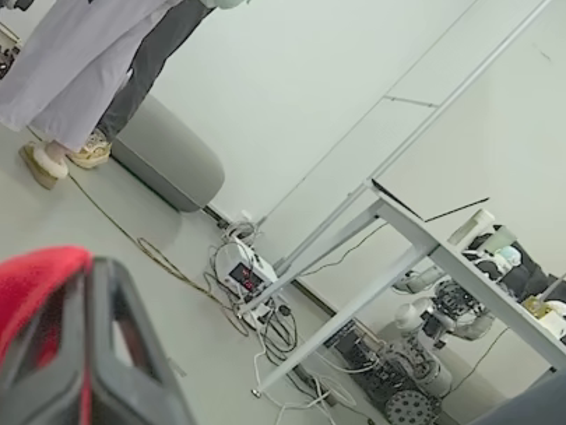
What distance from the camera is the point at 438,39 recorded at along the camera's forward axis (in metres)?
3.204

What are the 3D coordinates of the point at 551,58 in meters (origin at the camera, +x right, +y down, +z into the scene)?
(1.068, -0.637, 3.325)

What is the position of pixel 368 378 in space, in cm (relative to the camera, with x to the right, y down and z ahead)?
(33.4, 68.0, 301.5)

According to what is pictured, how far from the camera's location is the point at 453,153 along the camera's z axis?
3309 millimetres

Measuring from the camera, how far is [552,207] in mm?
3475

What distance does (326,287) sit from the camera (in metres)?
3.279

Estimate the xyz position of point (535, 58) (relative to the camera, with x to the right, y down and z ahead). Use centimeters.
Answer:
(100.6, -63.7, 330.9)

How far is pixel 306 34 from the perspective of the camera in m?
3.132

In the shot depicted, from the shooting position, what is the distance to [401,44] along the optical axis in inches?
125.65

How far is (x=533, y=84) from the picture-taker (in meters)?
3.330

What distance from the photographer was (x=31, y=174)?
2.053 metres

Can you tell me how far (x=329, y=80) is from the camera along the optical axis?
320.1 cm
